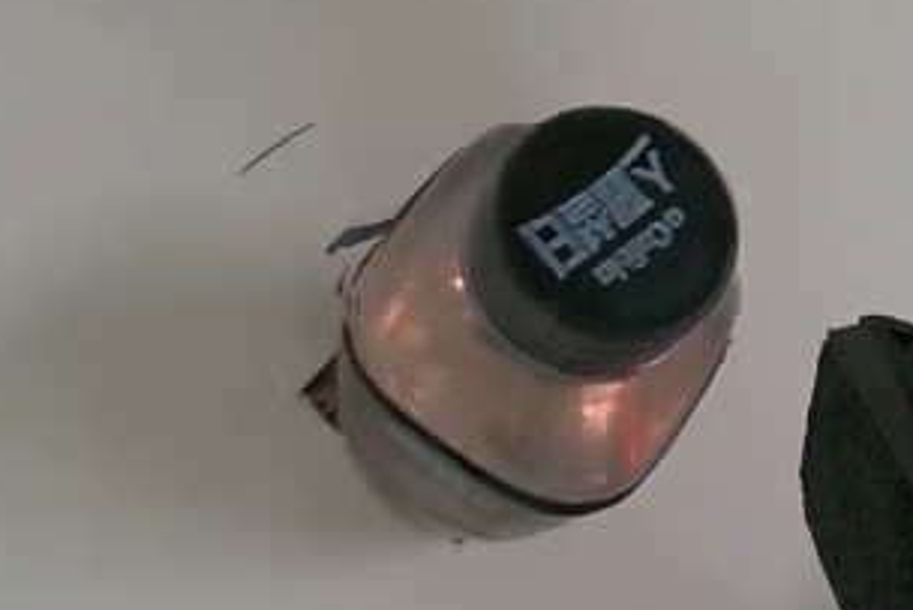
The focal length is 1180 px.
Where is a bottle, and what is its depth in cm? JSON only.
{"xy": [539, 320], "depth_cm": 17.0}
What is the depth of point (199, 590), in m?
0.30
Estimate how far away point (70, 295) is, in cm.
32.3
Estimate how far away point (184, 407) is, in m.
0.32
